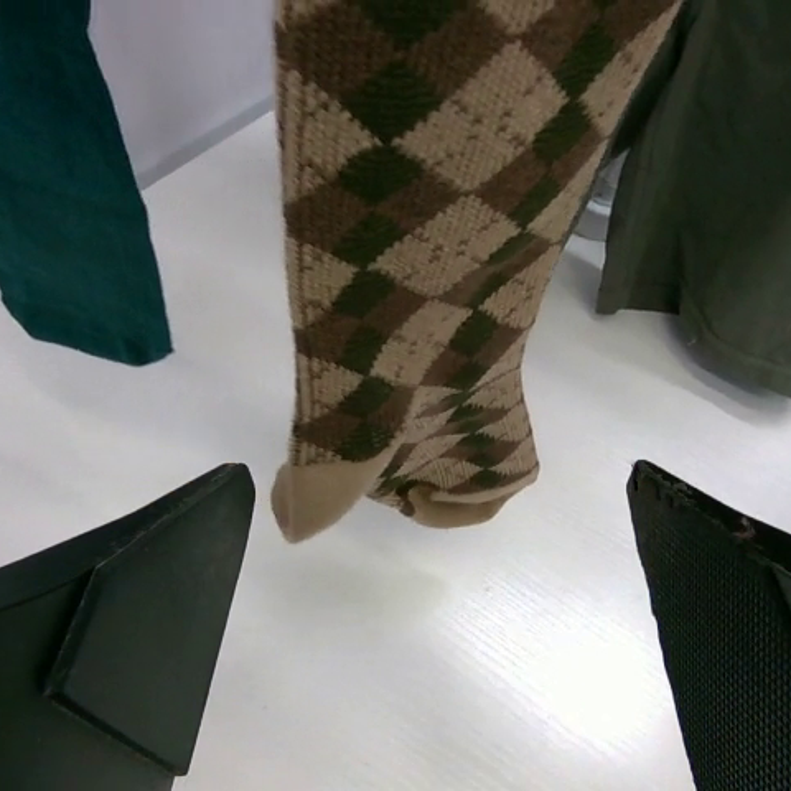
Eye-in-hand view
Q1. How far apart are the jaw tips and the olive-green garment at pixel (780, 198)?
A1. Approximately 0.339 metres.

